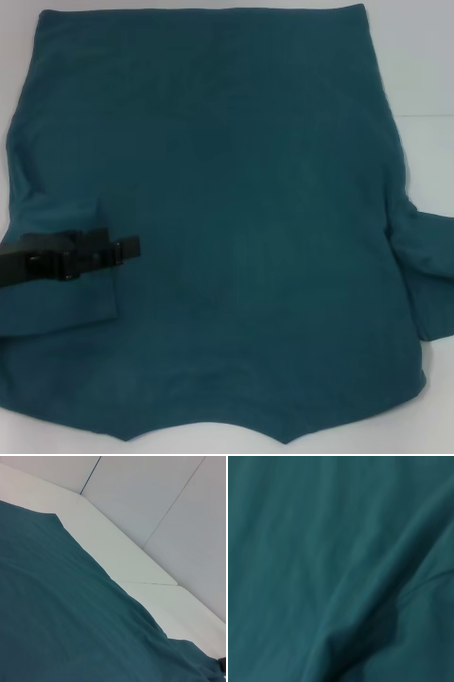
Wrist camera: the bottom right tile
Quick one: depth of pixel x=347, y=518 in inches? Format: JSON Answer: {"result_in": 12.4}
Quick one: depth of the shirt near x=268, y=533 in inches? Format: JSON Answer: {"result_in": 13.2}
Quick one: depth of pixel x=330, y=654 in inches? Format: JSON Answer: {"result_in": 9.6}
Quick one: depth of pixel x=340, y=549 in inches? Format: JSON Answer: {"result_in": 12.0}
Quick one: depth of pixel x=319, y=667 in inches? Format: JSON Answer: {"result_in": 9.4}
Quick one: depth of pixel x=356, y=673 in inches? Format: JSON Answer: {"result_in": 9.9}
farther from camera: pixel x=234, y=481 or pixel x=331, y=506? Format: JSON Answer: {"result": "pixel x=234, y=481"}
